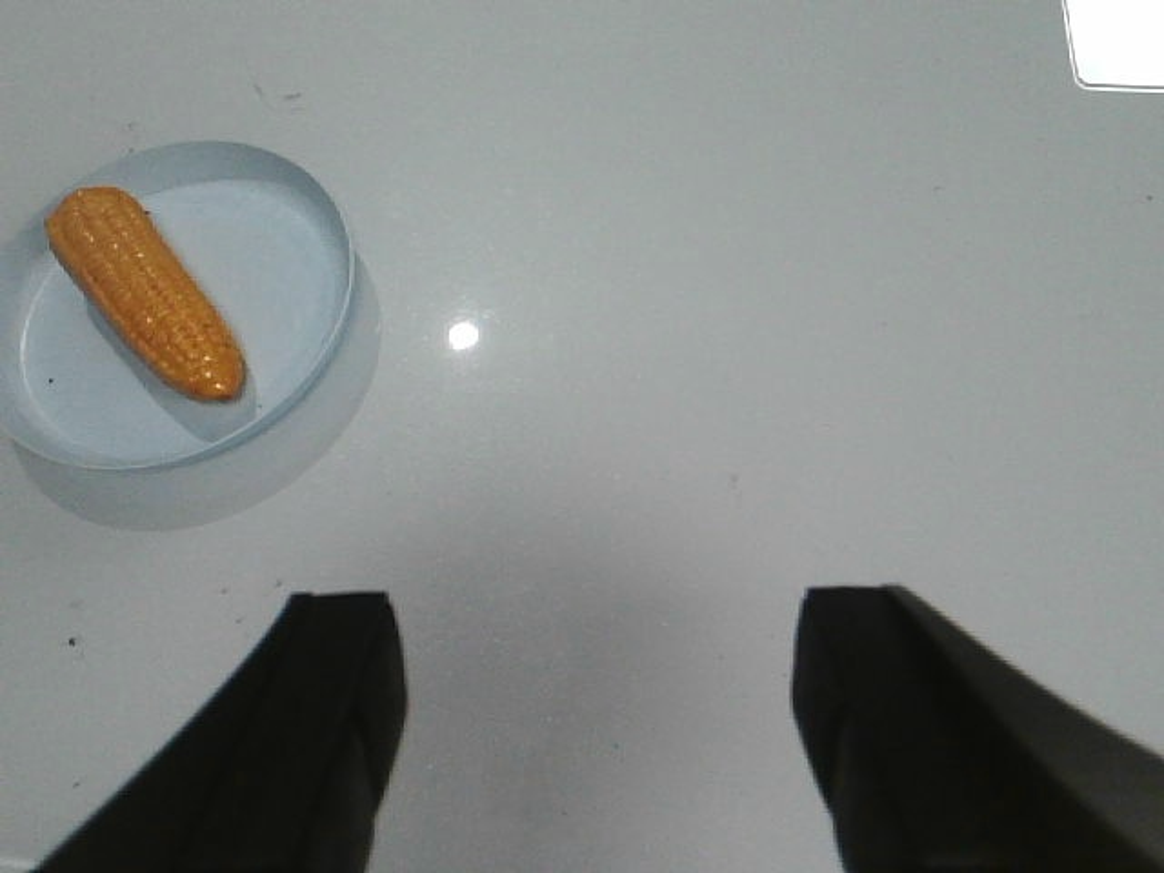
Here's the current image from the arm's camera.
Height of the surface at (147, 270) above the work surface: 38 millimeters
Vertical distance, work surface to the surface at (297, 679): 276 millimeters
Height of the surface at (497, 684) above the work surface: 0 millimeters
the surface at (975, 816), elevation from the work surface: 284 millimeters
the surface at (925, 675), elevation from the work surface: 272 millimeters
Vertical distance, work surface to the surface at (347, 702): 278 millimeters
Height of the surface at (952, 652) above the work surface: 274 millimeters
